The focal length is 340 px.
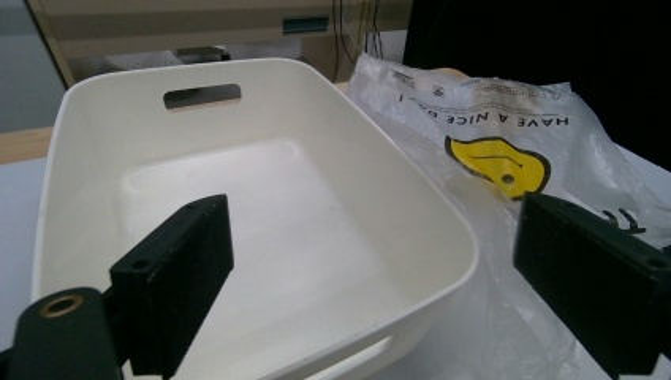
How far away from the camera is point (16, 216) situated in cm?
27.9

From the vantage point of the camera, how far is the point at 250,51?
6.799ft

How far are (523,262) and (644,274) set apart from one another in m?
0.033

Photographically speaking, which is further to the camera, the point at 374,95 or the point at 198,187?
the point at 374,95

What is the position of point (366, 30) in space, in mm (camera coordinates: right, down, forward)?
(148, -773, 1661)

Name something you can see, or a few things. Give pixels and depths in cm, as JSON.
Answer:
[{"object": "tub", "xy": [261, 81], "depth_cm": 33.9}, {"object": "bag", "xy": [508, 119], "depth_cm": 39.8}]

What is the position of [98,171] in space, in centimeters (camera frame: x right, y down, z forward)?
(-18.7, -1.5, 27.0)

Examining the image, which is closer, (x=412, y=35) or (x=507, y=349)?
(x=507, y=349)

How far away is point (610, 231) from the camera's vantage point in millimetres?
75

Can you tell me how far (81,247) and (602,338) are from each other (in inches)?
9.07

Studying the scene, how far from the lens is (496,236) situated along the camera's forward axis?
0.304 meters

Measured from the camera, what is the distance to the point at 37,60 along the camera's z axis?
3.598 ft

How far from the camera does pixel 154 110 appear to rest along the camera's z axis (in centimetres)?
31.0

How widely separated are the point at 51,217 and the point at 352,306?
18.6cm

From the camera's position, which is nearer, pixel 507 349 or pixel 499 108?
pixel 507 349

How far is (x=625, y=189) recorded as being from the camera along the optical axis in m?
0.306

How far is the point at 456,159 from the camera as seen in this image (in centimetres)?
35.6

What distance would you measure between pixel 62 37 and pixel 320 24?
0.953 meters
